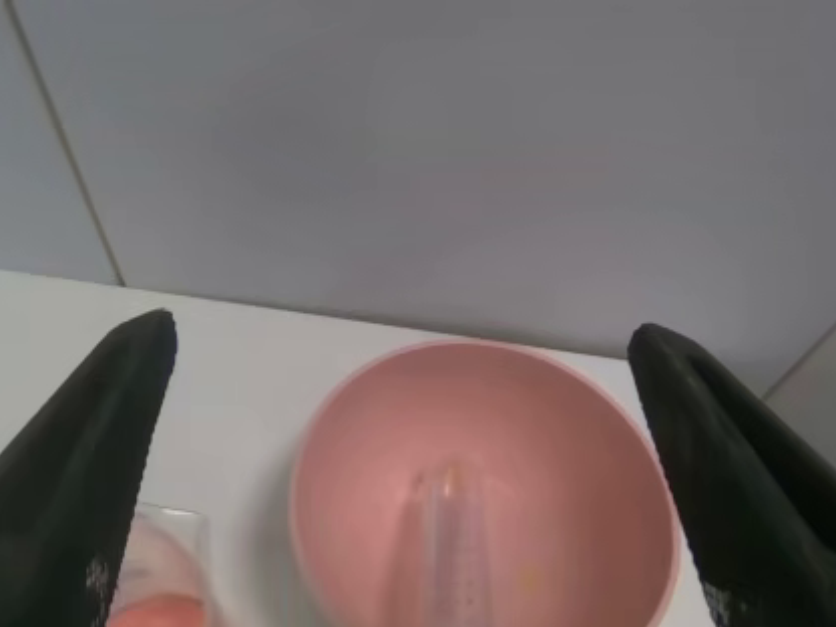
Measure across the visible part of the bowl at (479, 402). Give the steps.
True size ≈ 14.7 cm
Edges: (306, 433), (662, 611)
Apparent size = √((662 - 306)² + (611 - 433)²) = 398 px
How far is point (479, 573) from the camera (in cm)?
30.0
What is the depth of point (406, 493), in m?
0.317
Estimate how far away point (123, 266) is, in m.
0.393
